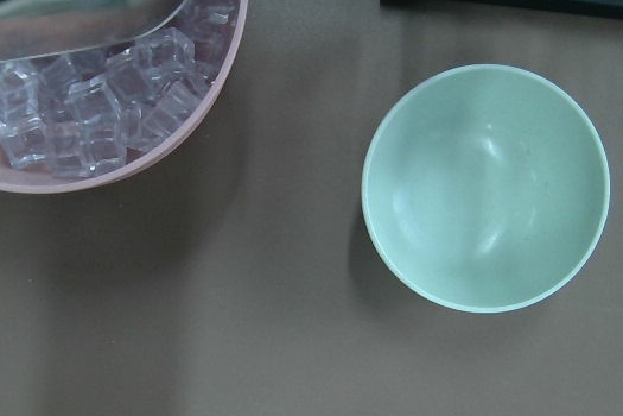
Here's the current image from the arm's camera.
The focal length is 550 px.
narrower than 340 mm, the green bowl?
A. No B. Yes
B
